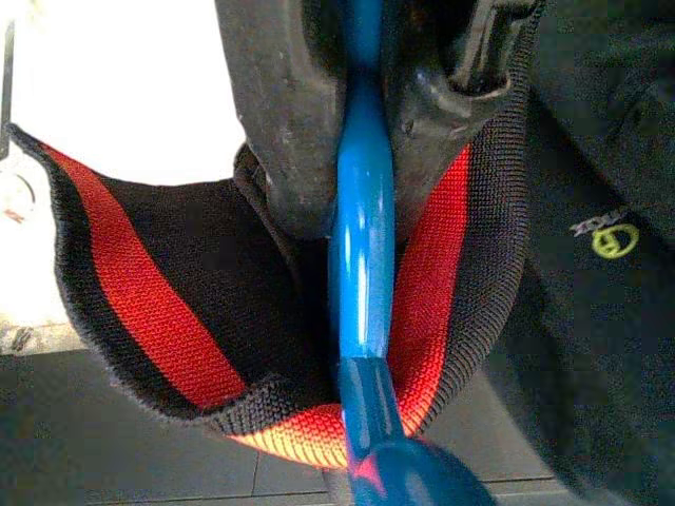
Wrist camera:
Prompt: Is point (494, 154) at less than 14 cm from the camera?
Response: Yes.

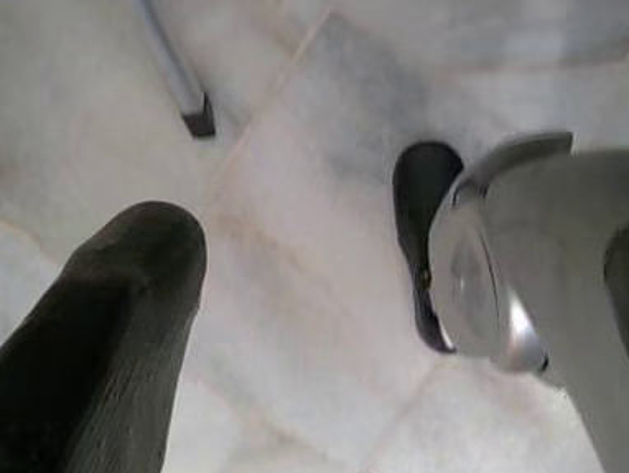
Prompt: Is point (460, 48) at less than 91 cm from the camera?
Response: Yes.

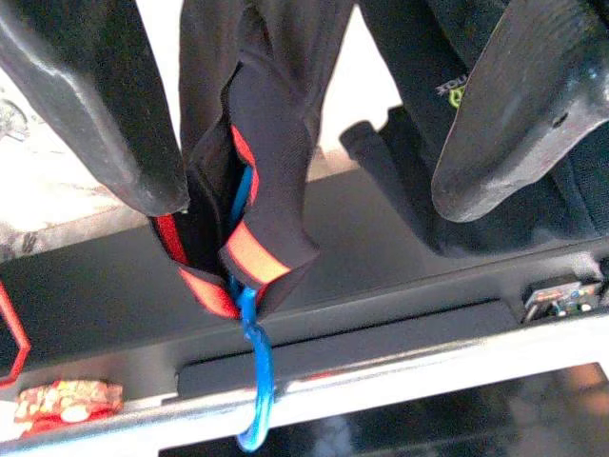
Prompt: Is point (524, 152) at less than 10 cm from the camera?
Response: Yes.

